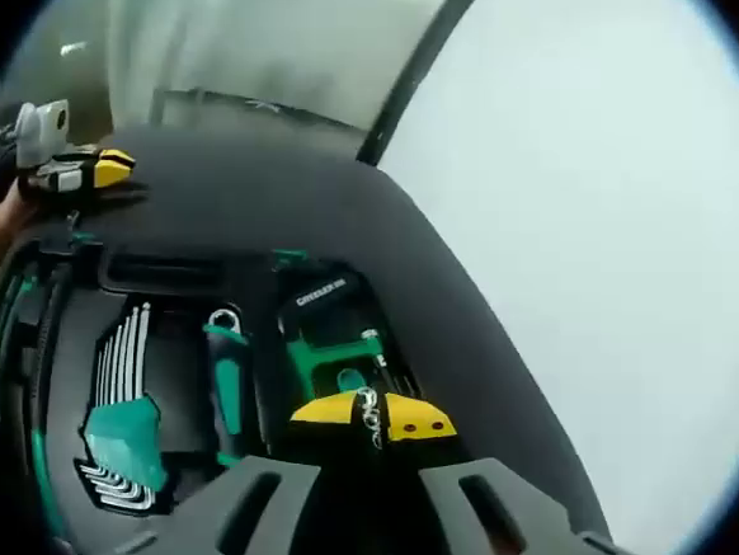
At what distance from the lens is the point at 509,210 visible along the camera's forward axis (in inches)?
14.83

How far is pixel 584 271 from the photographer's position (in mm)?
270

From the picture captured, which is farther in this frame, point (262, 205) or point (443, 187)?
point (443, 187)

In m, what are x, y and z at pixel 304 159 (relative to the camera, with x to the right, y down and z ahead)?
(-0.135, -0.241, 0.501)

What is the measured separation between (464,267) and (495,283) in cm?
7.3

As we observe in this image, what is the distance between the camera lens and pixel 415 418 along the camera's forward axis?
82 mm

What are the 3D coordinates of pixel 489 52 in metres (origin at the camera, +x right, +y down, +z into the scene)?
(0.248, -0.468, 0.368)

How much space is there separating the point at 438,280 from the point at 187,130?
566 millimetres

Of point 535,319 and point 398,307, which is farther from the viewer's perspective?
point 535,319

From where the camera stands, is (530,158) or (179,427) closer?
(179,427)

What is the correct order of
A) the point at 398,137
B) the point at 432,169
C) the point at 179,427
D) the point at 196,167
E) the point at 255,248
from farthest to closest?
the point at 398,137 > the point at 432,169 > the point at 196,167 > the point at 255,248 > the point at 179,427

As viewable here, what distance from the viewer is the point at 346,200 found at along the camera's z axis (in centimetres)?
43.9

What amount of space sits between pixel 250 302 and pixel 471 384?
226 mm

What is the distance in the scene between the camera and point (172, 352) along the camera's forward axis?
126 mm

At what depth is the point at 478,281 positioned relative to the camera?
0.428m

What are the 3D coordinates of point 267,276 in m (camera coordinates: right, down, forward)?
(-0.082, -0.001, 0.204)

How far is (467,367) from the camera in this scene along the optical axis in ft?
0.886

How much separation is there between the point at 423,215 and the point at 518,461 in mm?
479

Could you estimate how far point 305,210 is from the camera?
1.186ft

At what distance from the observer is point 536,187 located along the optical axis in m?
0.333

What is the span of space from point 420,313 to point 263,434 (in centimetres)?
22.4

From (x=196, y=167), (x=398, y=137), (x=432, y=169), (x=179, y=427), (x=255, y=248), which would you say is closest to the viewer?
(x=179, y=427)

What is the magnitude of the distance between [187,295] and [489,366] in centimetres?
31.4
